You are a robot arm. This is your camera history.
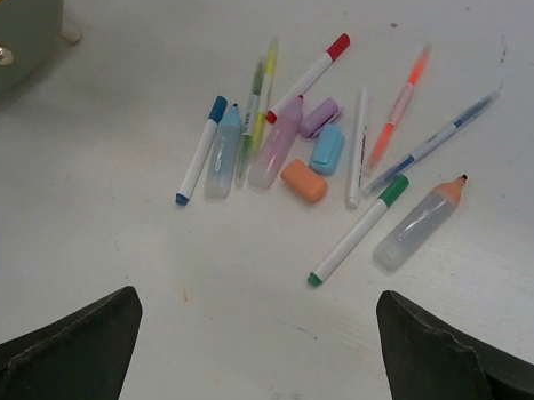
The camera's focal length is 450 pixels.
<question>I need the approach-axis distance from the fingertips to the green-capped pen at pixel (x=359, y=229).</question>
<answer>17.1 centimeters.</answer>
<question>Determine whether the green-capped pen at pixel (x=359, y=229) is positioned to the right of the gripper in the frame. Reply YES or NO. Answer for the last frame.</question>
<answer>YES.</answer>
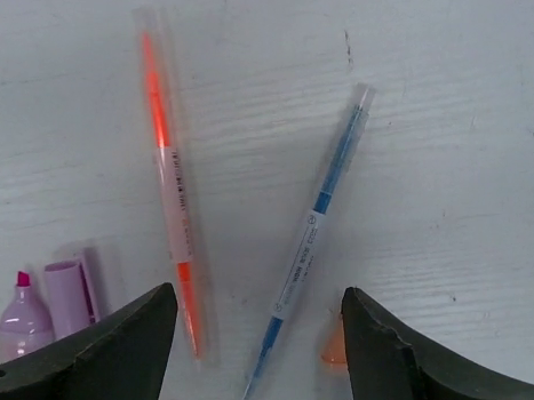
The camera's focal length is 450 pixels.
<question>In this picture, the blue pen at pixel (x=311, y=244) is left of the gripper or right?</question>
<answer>Right.</answer>
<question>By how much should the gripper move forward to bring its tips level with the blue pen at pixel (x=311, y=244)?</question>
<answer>4.2 centimeters.</answer>
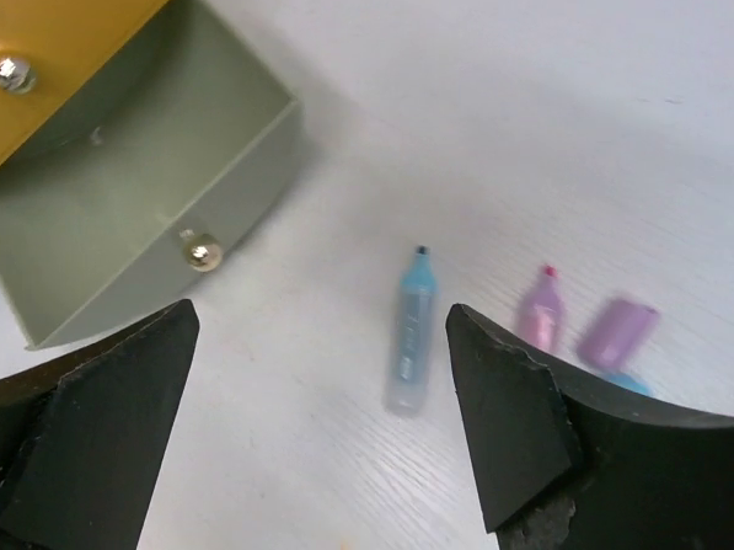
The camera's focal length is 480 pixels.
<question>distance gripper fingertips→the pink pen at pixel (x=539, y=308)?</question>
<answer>17.8 centimeters.</answer>
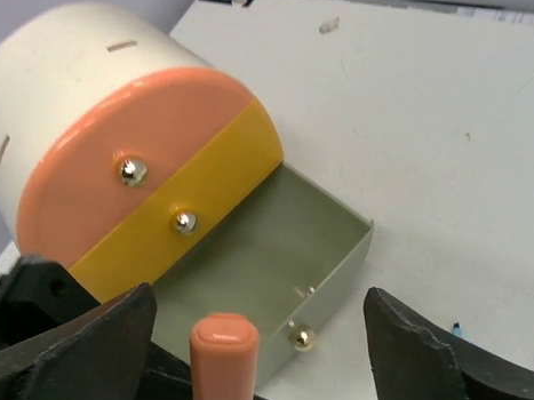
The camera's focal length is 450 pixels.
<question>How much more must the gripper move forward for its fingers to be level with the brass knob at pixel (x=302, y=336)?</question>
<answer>10.2 centimeters.</answer>
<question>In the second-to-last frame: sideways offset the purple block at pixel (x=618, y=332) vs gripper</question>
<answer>Right by 15.5 centimeters.</answer>
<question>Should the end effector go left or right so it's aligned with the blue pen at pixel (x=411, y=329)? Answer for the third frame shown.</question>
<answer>Right.</answer>
